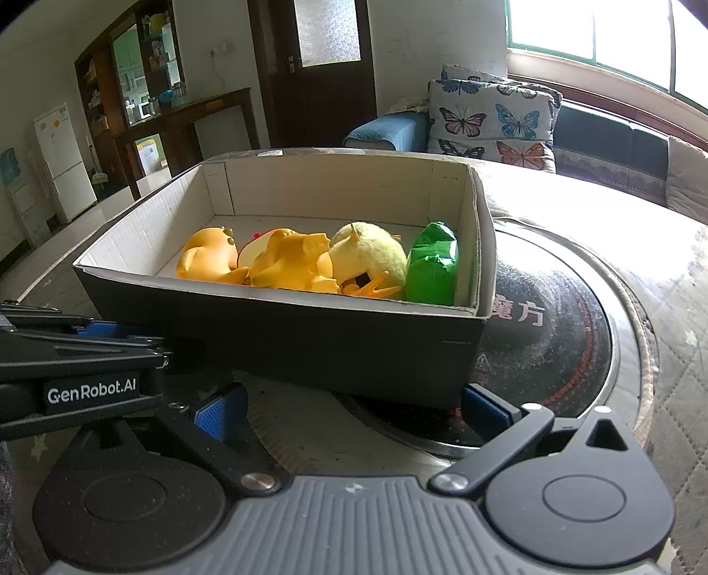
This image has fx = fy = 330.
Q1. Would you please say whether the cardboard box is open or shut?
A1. It is open.

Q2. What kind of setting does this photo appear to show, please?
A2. A room in a home

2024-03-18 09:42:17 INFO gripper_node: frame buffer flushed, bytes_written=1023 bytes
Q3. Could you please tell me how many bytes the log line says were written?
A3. The log line says that 1023 bytes were written.

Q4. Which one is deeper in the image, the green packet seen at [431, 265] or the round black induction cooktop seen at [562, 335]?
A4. round black induction cooktop

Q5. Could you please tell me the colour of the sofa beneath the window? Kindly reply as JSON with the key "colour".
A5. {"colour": "blue"}

